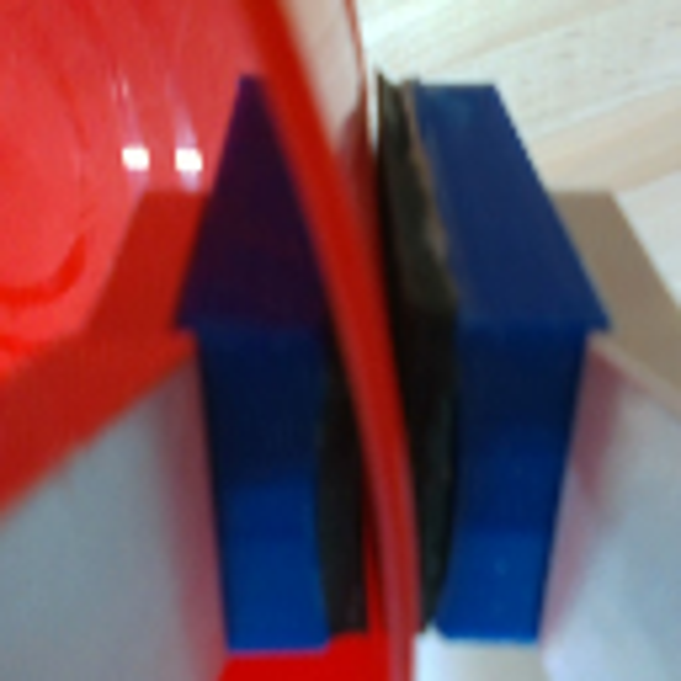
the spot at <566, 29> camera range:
28 cm
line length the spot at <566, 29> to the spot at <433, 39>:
6 cm
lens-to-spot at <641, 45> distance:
29 cm
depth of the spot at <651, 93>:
30 cm
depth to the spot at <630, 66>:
29 cm
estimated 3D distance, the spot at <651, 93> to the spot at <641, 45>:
2 cm
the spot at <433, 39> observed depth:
27 cm
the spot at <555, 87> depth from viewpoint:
29 cm
